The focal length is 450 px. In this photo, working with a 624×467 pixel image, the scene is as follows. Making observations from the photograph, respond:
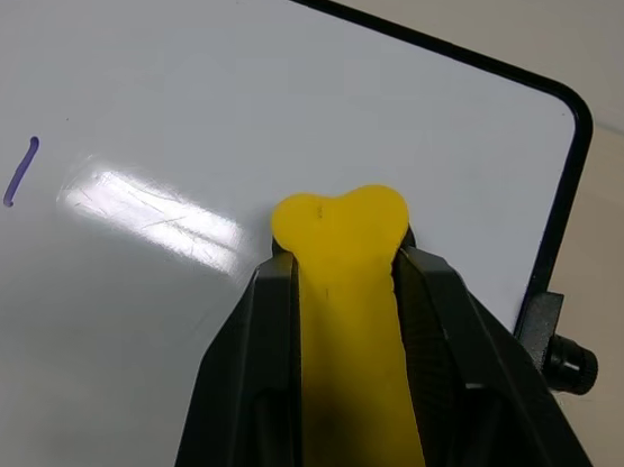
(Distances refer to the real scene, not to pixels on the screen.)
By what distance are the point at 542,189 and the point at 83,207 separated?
13.2 cm

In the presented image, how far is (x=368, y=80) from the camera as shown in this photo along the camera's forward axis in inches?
5.46

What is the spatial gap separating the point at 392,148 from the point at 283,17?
5.8cm

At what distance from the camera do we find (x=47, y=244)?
123 mm

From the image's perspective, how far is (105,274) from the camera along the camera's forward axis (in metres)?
0.123

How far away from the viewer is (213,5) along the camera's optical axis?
144mm

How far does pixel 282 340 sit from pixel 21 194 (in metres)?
0.103

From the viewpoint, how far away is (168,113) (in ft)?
0.444

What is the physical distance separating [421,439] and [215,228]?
7.8 cm

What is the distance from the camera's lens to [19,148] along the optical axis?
0.426 ft

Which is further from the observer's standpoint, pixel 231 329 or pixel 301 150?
pixel 301 150

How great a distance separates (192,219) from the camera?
0.421ft

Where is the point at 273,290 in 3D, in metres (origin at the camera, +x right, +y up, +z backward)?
(-0.007, -0.010, -0.080)

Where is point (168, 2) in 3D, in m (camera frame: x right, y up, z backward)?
(-0.048, 0.077, -0.143)

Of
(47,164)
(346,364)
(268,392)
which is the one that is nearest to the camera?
(268,392)

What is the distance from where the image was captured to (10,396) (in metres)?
0.111

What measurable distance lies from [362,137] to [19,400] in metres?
0.117

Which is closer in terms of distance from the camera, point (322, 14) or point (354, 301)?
point (354, 301)

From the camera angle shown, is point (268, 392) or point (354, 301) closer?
point (268, 392)

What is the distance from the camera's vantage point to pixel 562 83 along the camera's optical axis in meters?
0.140

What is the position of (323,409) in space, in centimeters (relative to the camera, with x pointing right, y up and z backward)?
(0.2, -3.7, -9.3)

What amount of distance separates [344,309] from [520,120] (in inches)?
3.29

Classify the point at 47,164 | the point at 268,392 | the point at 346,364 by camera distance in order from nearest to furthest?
1. the point at 268,392
2. the point at 346,364
3. the point at 47,164
